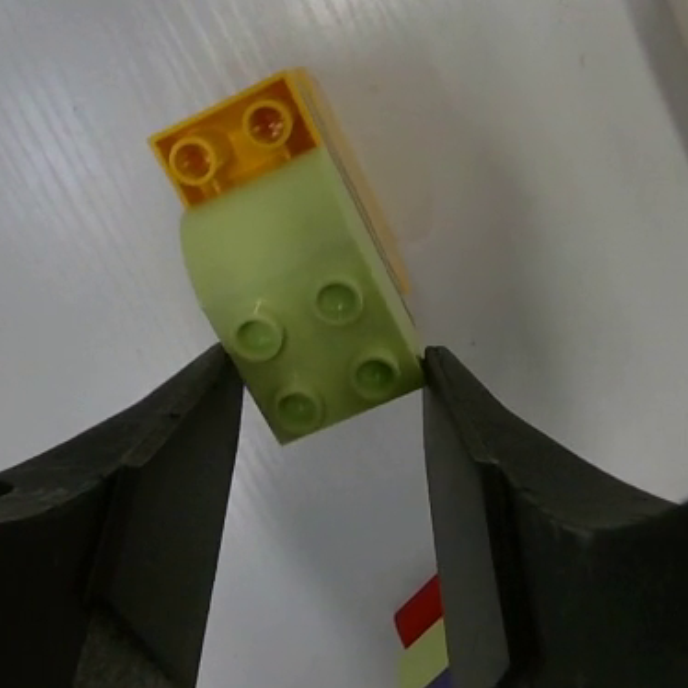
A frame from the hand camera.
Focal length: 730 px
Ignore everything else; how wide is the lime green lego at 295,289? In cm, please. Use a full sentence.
The breadth of the lime green lego at 295,289 is about 3.3 cm.

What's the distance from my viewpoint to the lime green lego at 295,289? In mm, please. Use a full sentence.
The lime green lego at 295,289 has a depth from the camera of 130 mm.

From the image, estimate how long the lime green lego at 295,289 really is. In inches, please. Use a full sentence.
The actual length of the lime green lego at 295,289 is close to 1.9 in.

